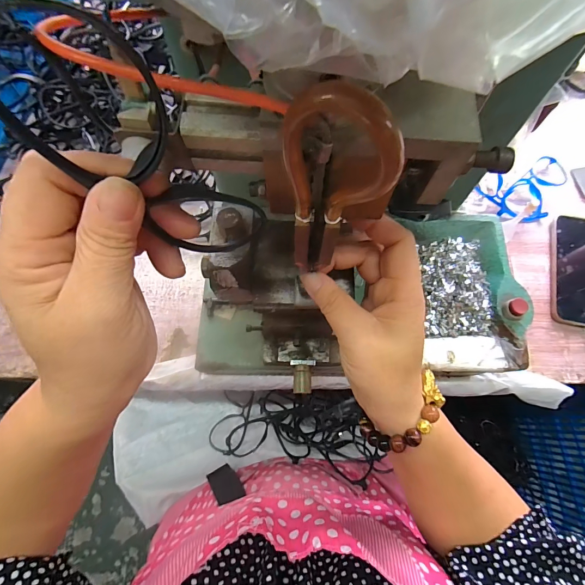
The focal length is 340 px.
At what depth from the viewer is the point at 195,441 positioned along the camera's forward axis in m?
0.538

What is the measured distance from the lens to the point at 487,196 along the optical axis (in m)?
0.489

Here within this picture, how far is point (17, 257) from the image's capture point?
0.479 ft

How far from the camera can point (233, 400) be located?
1.878 ft

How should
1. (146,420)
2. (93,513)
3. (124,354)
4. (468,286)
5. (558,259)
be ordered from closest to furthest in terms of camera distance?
(124,354) < (468,286) < (558,259) < (146,420) < (93,513)

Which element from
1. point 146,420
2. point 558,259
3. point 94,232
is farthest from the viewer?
point 146,420

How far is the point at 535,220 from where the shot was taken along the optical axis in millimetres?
486

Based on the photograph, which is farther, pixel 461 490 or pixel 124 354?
pixel 461 490

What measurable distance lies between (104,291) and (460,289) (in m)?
0.358

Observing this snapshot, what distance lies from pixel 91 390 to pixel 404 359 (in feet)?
0.567

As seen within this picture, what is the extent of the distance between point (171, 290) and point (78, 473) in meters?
0.261

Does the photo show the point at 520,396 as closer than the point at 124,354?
No

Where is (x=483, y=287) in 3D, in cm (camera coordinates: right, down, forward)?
(22.2, -0.5, 38.3)

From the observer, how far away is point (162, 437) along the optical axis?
54.2cm

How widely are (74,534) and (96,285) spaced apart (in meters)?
1.226

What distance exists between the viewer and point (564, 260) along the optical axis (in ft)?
1.491

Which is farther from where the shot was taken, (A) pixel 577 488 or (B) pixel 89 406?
(A) pixel 577 488

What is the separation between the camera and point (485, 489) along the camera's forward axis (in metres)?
0.247

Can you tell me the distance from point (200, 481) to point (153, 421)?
13.7 cm

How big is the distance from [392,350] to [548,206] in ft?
1.432

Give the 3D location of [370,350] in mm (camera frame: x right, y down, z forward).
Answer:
(50, 37, 214)

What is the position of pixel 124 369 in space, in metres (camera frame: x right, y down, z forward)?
(-0.081, 0.038, 0.174)

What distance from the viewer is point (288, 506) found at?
0.275m
